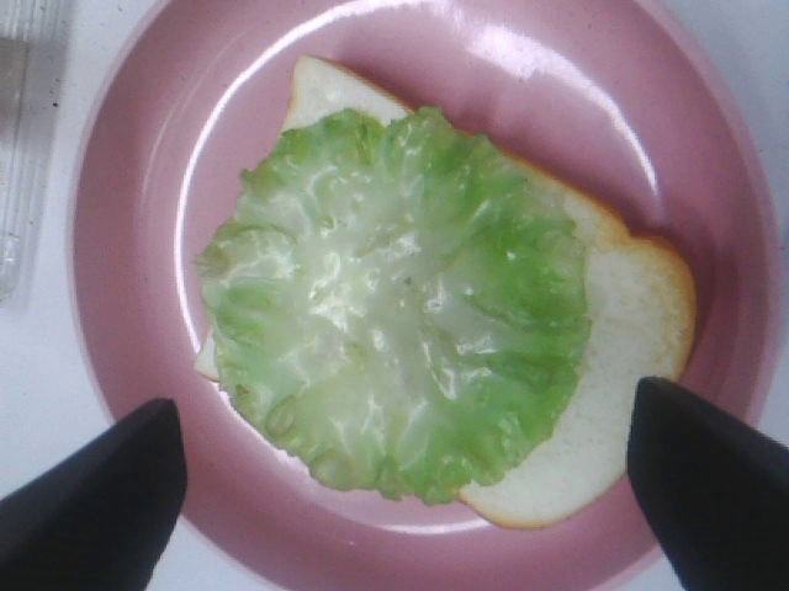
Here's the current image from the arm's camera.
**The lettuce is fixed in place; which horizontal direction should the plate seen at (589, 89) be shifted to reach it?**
left

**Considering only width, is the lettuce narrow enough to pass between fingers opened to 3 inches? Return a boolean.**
False

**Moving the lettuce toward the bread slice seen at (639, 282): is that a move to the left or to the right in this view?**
right

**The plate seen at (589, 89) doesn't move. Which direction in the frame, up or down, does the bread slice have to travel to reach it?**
up

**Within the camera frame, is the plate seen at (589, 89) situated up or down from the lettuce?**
up

